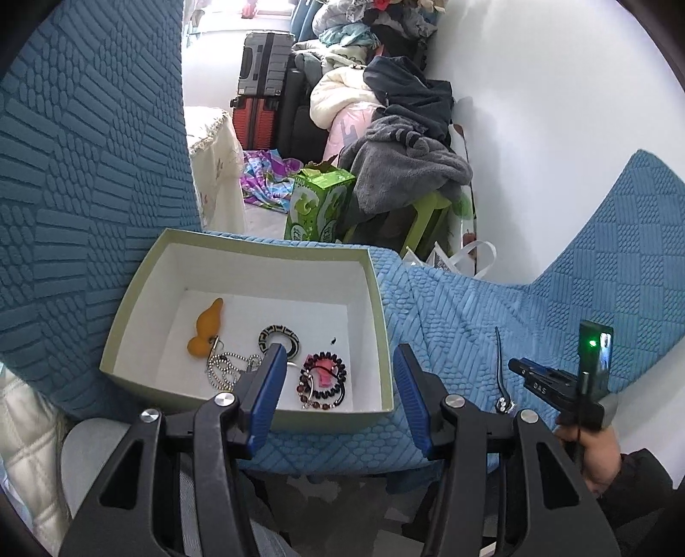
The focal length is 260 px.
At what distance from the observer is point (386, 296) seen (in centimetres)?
39.0

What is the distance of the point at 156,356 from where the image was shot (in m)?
0.240

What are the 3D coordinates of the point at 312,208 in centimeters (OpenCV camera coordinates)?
(-7.8, -22.2, 76.6)

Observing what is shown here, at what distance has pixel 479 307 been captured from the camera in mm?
443

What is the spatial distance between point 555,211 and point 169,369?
2.873 ft

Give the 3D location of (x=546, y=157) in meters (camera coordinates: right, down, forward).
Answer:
(0.596, -0.357, 0.517)

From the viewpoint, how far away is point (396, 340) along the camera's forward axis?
1.133 ft

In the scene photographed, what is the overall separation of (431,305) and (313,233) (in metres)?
0.517

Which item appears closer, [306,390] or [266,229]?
[306,390]

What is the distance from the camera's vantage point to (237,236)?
419 millimetres

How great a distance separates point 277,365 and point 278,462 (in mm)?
192

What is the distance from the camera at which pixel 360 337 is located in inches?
11.31

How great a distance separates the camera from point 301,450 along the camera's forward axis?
9.04 inches

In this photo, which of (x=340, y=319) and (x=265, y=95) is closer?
(x=340, y=319)

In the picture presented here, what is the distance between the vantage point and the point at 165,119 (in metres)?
0.212

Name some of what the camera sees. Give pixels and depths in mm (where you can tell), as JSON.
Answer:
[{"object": "orange pendant", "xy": [205, 330], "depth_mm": 279}, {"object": "black-and-white ring pendant", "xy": [278, 336]}, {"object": "ball chain", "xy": [225, 366]}, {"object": "green carton", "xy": [319, 205], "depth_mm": 754}, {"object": "black cord necklace", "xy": [500, 364]}, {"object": "pale green box", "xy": [379, 325], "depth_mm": 239}]

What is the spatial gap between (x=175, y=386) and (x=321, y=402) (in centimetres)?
16.8

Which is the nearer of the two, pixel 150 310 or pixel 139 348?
pixel 139 348
